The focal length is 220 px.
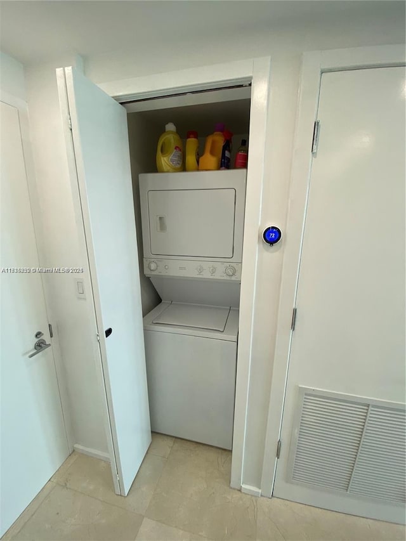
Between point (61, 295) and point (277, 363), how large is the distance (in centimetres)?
138

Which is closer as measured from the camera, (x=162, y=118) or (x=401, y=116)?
(x=401, y=116)

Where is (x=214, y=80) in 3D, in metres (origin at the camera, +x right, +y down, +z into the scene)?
(0.05, -0.86, 0.99)

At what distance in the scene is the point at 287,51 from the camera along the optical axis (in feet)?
2.99

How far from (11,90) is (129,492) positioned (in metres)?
2.48

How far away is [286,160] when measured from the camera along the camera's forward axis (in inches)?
38.9

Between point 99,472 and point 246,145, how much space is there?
8.64 ft

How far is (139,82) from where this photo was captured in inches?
41.6

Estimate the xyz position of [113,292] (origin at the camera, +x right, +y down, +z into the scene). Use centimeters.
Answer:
(-48, 12, 116)

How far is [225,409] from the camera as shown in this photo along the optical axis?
1573 millimetres

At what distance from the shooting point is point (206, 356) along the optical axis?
151cm

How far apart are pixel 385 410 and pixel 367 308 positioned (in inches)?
22.7

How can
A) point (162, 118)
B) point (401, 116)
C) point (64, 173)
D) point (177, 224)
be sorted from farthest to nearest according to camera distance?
1. point (162, 118)
2. point (177, 224)
3. point (64, 173)
4. point (401, 116)

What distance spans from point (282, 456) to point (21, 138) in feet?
7.81

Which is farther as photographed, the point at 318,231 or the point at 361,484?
the point at 361,484

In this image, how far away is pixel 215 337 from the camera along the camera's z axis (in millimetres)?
1462

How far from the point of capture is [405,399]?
110 centimetres

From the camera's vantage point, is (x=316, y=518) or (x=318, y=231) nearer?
(x=318, y=231)

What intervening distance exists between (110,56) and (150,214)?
0.82m

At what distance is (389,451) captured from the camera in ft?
3.88

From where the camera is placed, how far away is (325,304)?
3.53ft

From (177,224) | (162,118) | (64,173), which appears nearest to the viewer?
(64,173)

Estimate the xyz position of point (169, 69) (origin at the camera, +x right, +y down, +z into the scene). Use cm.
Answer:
(-16, -95, 103)
